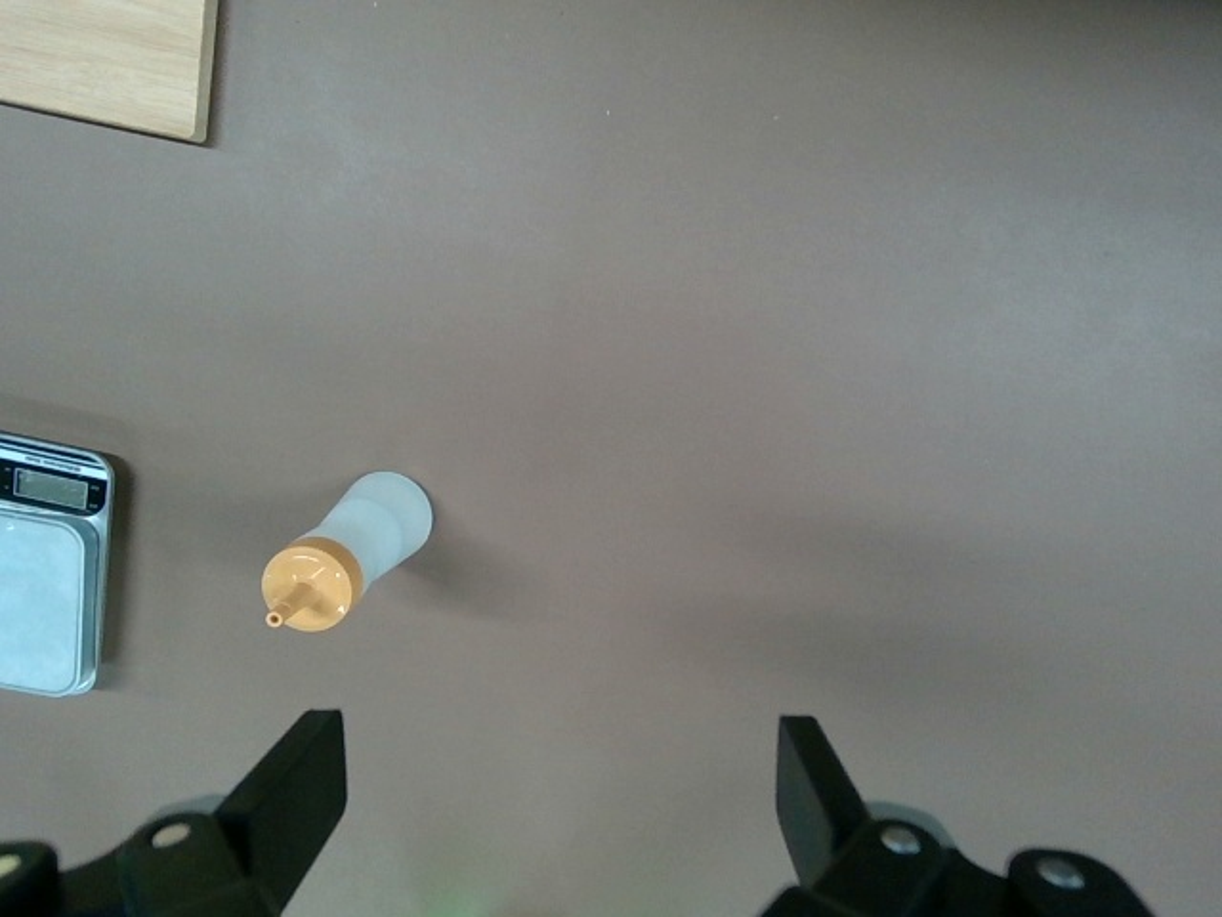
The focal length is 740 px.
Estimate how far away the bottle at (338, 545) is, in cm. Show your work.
True size: about 4.8 cm
Edges: (319, 525), (372, 583)
Size in the image = sqrt((372 - 319)^2 + (583 - 525)^2) = 79 px
Distance = focal length * true size / size in the image = 740 * 4.8 / 79 = 45.0 cm
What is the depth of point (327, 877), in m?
0.650
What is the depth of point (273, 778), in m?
0.121
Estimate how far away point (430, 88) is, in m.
0.518
